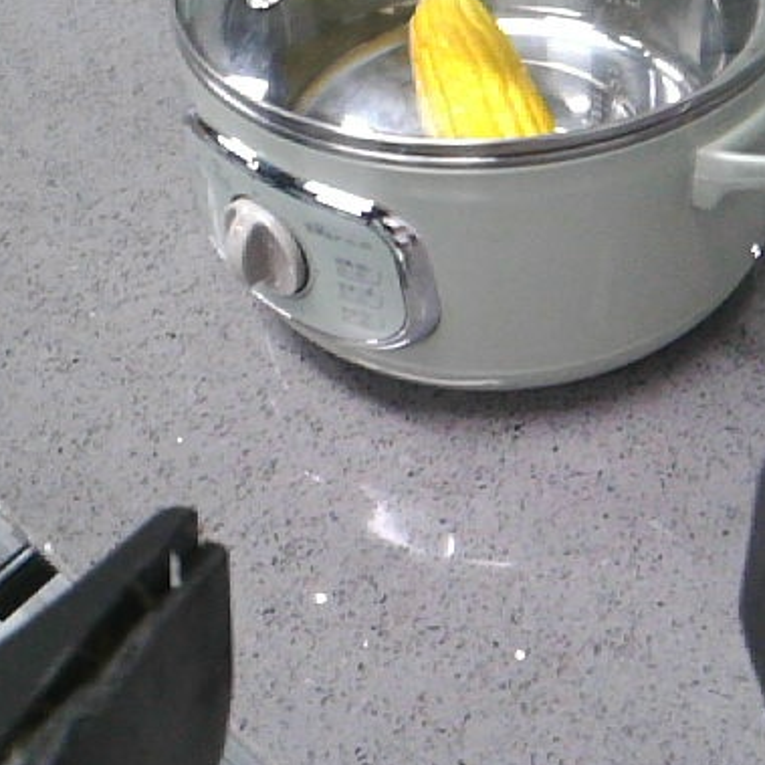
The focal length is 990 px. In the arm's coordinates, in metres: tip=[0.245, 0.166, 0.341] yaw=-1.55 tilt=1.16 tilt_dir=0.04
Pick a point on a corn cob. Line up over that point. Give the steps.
Corn cob: pixel (471, 65)
Going straight down, the gripper lands: below the picture
Gap right in the picture ≈ -0.005 m
Gap up in the picture ≈ 0.306 m
Picture right, in the arm's axes = (cos(yaw), sin(yaw)) = (cos(-1.55), sin(-1.55)) = (0.021, -1.000)
Picture up, in the arm's axes = (-sin(yaw), cos(yaw)) = (1.000, 0.021)
Move = gap right · picture right + gap up · picture up = -0.005 · (0.021, -1.000) + 0.306 · (1.000, 0.021) = (0.306, 0.011) m
New position = tip + move = (0.245, 0.166) + (0.306, 0.011) = (0.551, 0.177) m
Length of the move = √(0.306² + 0.011²) = 0.306 m
Lined up before the move (within 0.02 m)? 0.306 ≥ 0.02, so no
